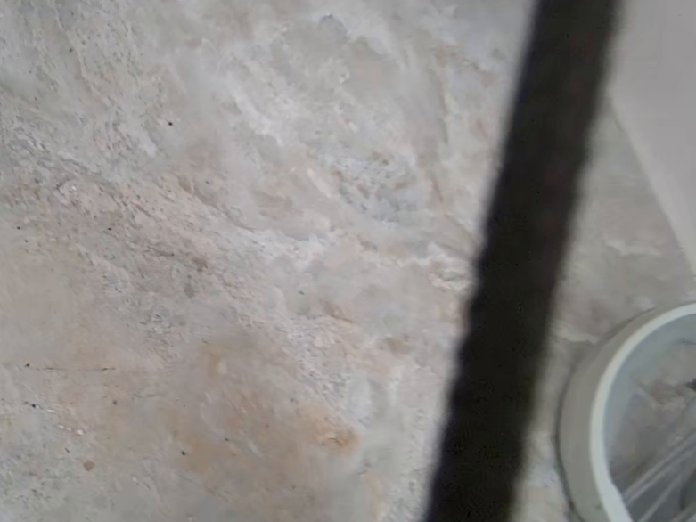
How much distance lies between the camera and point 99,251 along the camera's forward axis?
23.0cm

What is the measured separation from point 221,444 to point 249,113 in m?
0.152

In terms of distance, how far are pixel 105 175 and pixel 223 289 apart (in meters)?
0.068

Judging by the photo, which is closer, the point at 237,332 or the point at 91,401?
the point at 91,401

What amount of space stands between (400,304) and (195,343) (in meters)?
0.126

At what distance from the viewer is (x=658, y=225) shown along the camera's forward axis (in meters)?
0.547

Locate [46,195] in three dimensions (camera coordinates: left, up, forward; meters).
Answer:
(0.119, 0.024, 0.223)

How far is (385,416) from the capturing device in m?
0.305

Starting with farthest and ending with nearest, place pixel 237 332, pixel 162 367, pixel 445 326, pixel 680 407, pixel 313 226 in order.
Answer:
pixel 680 407 → pixel 445 326 → pixel 313 226 → pixel 237 332 → pixel 162 367

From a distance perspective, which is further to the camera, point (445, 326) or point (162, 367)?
point (445, 326)

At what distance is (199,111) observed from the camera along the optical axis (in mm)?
283

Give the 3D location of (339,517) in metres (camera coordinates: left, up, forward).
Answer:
(0.005, -0.112, 0.270)

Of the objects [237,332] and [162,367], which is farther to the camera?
[237,332]

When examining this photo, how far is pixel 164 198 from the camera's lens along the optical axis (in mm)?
258

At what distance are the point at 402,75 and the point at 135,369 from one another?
243mm

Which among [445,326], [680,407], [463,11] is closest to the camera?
[445,326]

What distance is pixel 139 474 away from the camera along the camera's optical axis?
215mm

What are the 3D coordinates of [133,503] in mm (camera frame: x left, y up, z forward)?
(82, -87, 210)

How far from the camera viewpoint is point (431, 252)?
1.192 feet

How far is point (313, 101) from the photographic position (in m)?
0.334

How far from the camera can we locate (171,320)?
243 mm

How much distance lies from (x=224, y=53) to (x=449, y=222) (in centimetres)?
16.1
